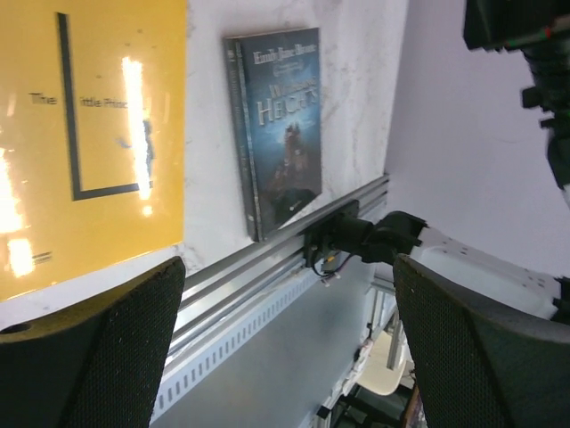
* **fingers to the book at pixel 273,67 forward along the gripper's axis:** 25.6cm
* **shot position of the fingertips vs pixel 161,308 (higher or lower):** higher
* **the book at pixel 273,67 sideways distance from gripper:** left by 1.4cm
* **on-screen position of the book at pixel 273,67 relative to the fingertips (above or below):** above
